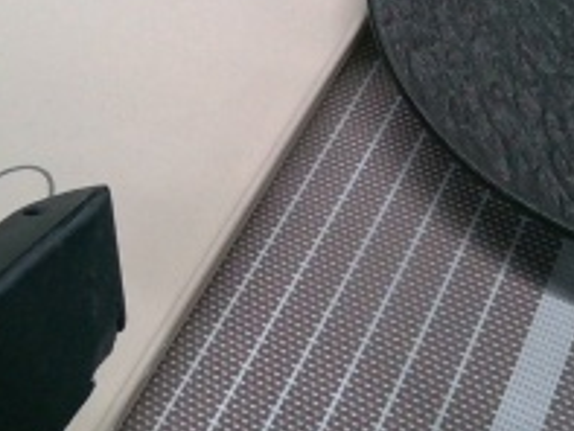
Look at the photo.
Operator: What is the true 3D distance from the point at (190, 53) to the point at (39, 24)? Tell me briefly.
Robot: Looks like 6.2 cm.
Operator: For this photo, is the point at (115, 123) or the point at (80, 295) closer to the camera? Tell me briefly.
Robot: Closer: the point at (80, 295)
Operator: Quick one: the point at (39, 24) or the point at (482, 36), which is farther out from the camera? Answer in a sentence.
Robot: The point at (39, 24) is the farther one.
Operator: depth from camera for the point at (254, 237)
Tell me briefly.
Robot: Depth: 18.9 cm.
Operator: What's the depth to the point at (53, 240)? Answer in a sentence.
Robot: Its depth is about 8.0 cm.
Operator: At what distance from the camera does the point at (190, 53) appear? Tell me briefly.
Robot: 22.2 cm or so.
